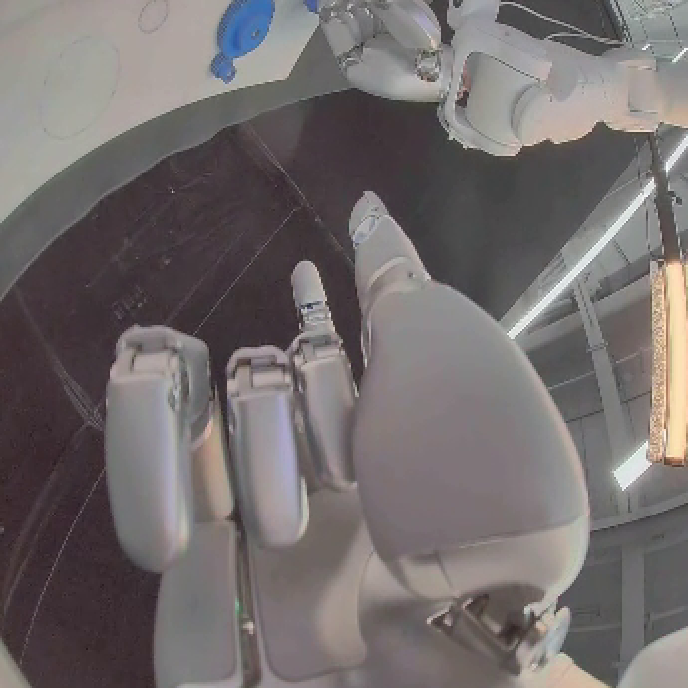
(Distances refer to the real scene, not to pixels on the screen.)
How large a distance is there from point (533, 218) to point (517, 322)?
160.8 cm

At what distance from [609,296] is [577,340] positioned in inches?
25.66

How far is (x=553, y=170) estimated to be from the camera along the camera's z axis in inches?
35.43

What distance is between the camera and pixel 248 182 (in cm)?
90.2

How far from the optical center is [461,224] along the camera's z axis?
1.10 m

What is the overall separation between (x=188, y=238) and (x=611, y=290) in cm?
388.6

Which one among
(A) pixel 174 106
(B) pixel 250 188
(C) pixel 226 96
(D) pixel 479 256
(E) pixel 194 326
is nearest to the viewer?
(A) pixel 174 106

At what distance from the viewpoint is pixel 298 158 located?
3.302ft

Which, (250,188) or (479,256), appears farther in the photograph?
(479,256)

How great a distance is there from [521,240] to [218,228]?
131.7cm

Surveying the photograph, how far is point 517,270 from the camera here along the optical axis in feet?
3.84

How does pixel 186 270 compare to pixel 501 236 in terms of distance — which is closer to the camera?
pixel 186 270

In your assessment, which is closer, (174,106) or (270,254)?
(174,106)

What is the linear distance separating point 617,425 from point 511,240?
1.64 m

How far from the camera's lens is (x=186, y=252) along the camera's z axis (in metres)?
0.72

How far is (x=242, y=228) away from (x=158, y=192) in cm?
29.6

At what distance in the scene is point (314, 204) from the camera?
1080mm

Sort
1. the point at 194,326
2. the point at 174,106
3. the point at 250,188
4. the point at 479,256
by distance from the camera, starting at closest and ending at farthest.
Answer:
1. the point at 174,106
2. the point at 194,326
3. the point at 250,188
4. the point at 479,256

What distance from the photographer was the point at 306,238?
1.02 m

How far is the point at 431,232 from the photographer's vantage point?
1.14 meters

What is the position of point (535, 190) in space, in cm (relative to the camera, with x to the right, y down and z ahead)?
(88.3, -57.4, 96.5)

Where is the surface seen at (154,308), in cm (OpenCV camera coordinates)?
(-52.0, -6.8, 64.4)

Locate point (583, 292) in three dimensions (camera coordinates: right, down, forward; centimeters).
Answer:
(263.8, -42.4, 220.2)
